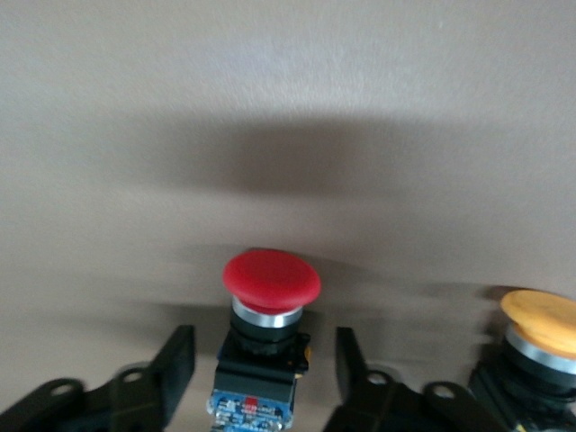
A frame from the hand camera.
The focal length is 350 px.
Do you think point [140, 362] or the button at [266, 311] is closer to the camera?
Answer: the button at [266, 311]
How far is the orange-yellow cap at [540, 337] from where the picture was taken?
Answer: 13.0 cm
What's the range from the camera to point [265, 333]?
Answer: 13.5 cm
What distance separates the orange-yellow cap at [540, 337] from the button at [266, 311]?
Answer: 10.4 cm
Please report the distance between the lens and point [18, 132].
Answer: 15.1 cm
